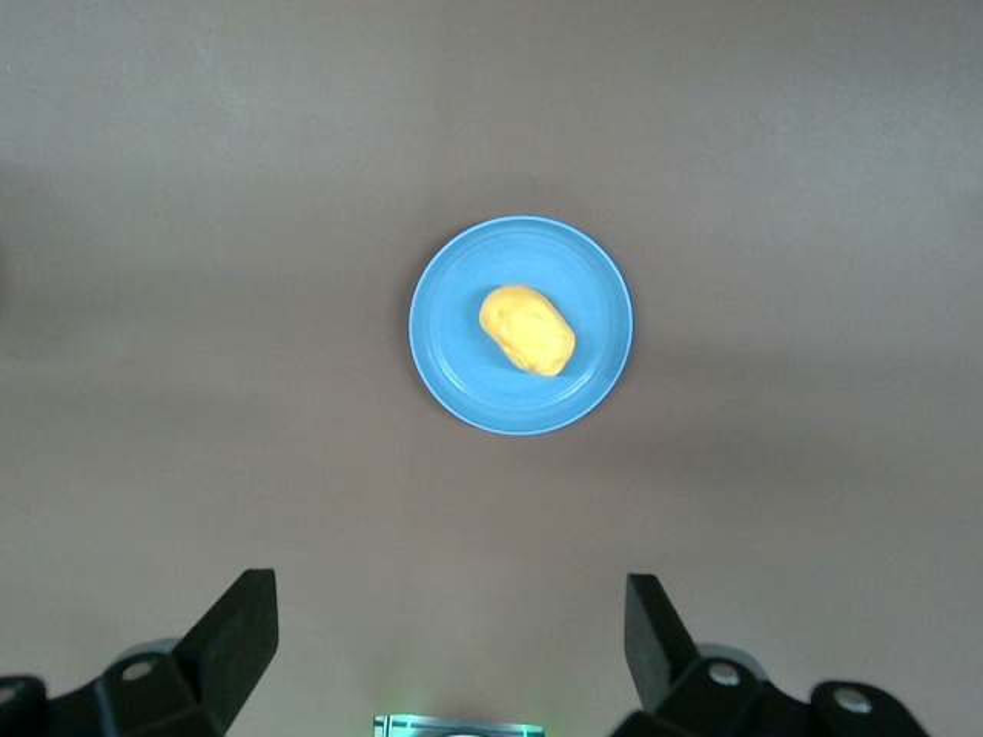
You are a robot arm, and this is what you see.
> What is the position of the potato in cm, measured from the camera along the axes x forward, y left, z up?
49.8, -1.8, 4.6
